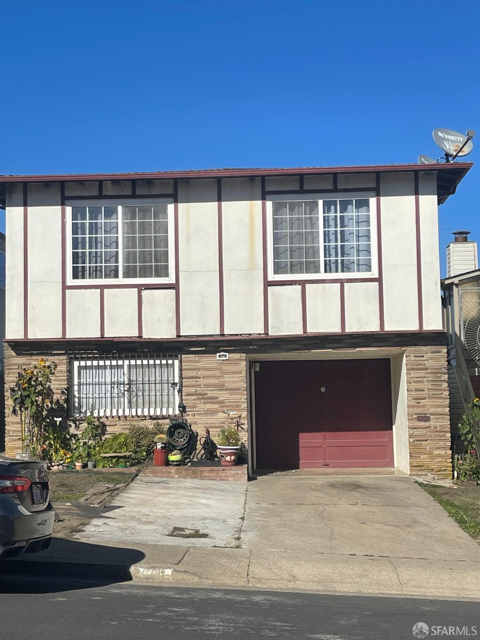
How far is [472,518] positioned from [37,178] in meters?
9.85

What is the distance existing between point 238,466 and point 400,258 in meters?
5.04

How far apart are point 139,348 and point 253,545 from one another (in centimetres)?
602

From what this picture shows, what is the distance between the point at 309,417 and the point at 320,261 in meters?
3.50

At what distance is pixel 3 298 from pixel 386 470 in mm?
11577

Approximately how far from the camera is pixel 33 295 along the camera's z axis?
1370 centimetres

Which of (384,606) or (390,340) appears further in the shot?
(390,340)

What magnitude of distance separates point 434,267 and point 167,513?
703cm

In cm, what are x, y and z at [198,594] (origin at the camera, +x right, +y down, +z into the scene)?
(-40, 262, 666)

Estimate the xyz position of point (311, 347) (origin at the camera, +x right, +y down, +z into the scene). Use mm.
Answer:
(1404, 531, 13641)

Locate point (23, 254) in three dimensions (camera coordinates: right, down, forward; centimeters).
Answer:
(-429, -130, 1379)

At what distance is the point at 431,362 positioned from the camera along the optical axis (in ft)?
44.3

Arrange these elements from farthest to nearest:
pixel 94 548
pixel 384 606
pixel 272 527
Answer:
pixel 272 527
pixel 94 548
pixel 384 606

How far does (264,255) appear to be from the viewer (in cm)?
1366

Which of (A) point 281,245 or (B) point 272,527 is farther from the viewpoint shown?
(A) point 281,245

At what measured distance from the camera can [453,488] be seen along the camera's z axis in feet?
41.3

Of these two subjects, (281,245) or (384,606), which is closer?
(384,606)

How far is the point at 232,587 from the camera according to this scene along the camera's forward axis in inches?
283

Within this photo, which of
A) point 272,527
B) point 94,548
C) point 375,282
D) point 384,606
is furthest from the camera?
point 375,282

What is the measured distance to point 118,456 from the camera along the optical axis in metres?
13.2

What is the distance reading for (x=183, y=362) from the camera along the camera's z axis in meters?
13.7

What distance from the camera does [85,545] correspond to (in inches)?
319

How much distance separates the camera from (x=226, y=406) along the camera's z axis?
13.6m
